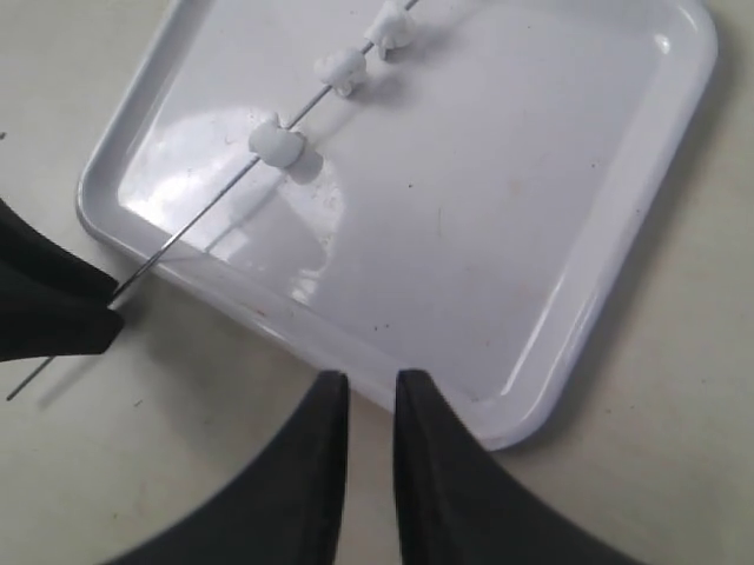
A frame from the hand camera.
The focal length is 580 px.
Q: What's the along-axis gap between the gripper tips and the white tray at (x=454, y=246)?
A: 125mm
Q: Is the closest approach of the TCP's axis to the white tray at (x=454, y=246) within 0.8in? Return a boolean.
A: False
